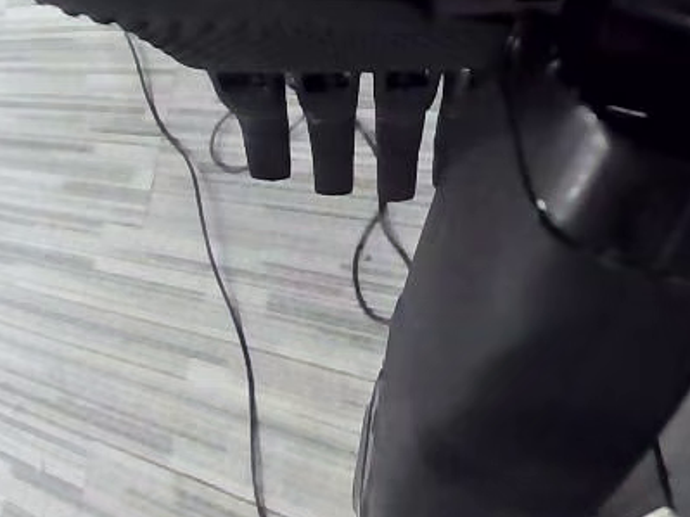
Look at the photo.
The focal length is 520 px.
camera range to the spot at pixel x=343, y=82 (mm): 118
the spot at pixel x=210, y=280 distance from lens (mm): 778
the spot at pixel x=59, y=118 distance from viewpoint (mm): 963
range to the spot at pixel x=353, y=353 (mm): 664
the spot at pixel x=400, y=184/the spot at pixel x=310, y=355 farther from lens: spot at pixel x=310, y=355
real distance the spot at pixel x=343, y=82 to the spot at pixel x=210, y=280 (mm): 691
